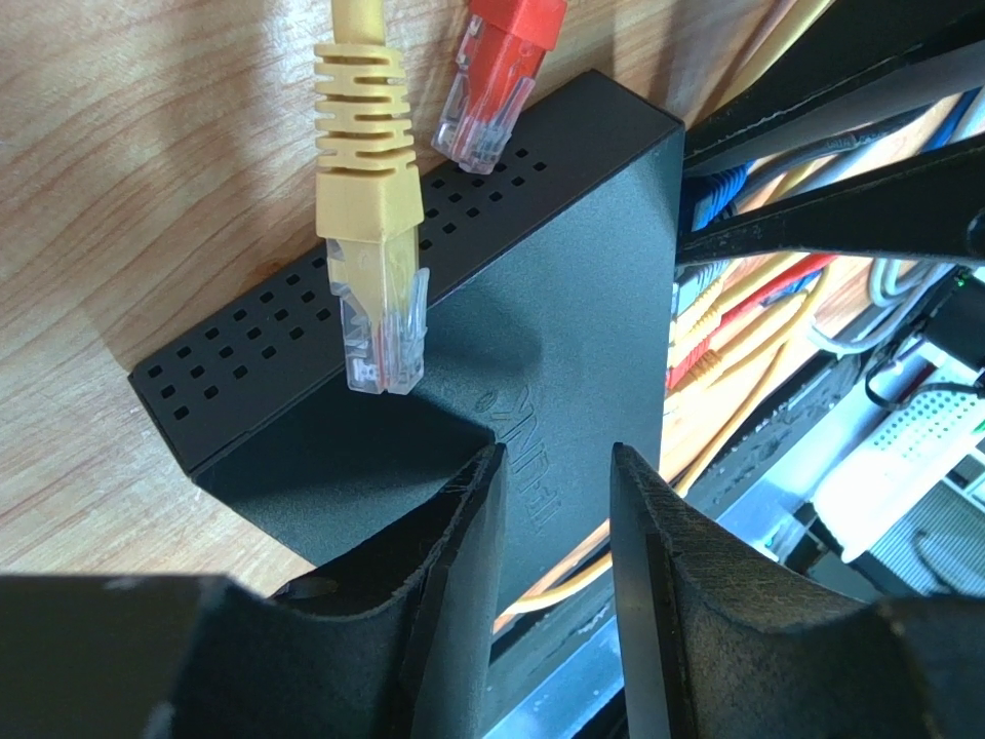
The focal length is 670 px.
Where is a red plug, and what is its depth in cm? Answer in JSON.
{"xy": [500, 52], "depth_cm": 10.1}
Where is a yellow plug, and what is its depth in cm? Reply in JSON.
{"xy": [367, 176], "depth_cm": 8.1}
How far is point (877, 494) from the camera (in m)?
0.886
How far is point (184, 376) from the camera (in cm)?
10.3
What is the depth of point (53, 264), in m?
0.087
